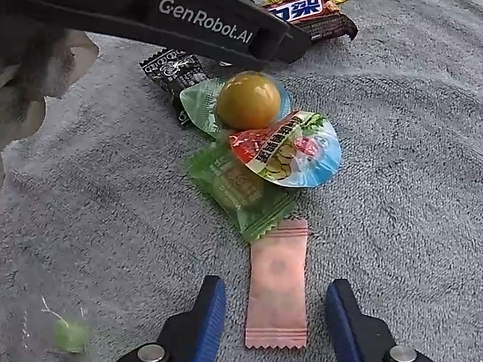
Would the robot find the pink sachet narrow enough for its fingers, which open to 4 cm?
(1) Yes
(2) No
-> (1) Yes
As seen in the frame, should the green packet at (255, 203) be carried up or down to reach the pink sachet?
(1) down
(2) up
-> (1) down
